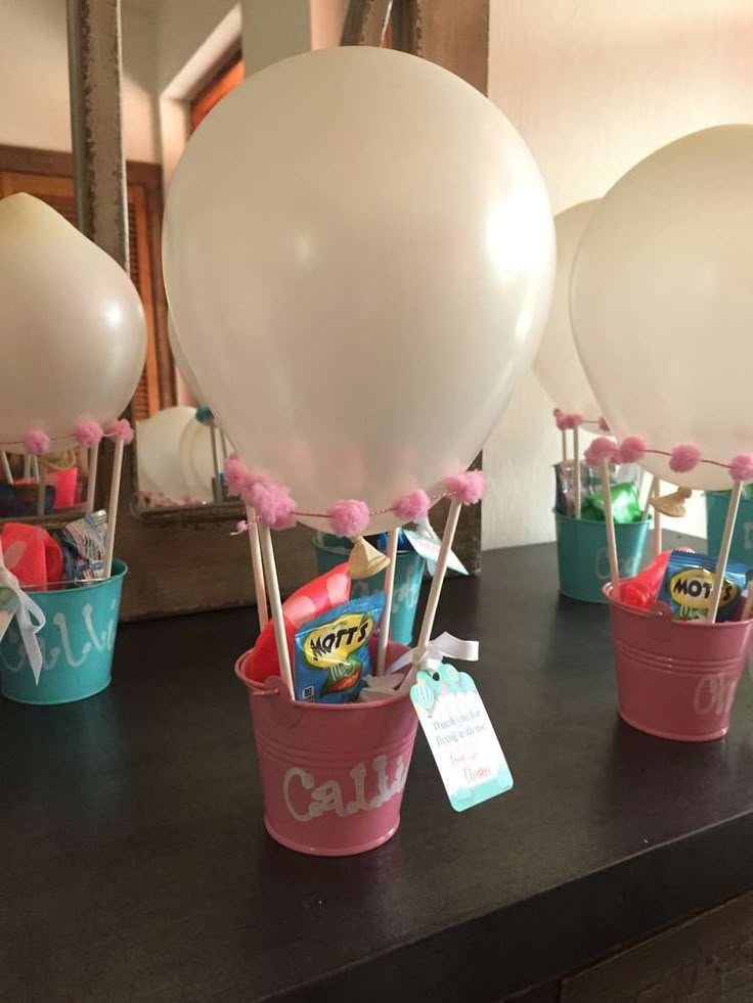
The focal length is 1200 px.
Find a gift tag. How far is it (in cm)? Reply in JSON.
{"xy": [459, 736], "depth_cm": 69.1}
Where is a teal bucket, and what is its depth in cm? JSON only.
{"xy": [378, 585], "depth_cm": 99.4}
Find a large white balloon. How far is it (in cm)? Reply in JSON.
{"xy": [359, 271], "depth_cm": 60.4}
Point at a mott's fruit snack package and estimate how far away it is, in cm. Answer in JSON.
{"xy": [337, 650], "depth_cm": 70.9}
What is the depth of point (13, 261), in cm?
82.7
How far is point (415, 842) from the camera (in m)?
0.718
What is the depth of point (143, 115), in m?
0.998
